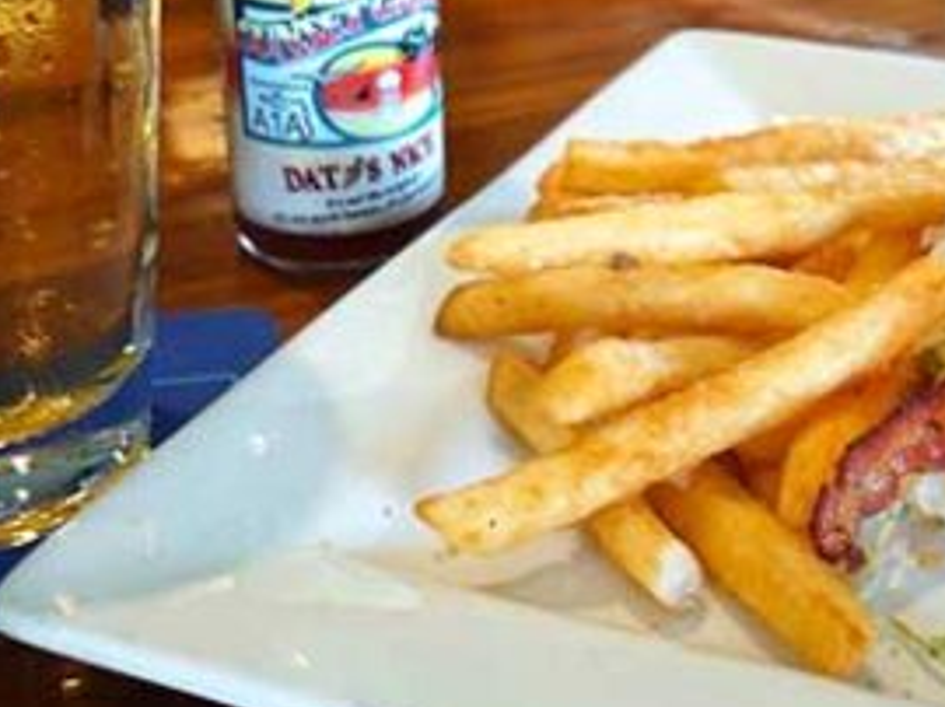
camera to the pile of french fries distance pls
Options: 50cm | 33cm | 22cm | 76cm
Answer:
50cm
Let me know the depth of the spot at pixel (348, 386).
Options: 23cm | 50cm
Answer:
50cm
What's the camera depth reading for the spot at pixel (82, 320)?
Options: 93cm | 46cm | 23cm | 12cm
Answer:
46cm
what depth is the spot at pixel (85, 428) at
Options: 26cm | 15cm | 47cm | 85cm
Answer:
47cm
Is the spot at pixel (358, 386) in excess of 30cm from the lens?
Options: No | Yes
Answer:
Yes
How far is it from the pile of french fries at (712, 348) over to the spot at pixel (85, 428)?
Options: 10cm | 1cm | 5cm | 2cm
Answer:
10cm
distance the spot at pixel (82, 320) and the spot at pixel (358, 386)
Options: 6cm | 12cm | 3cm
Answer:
6cm
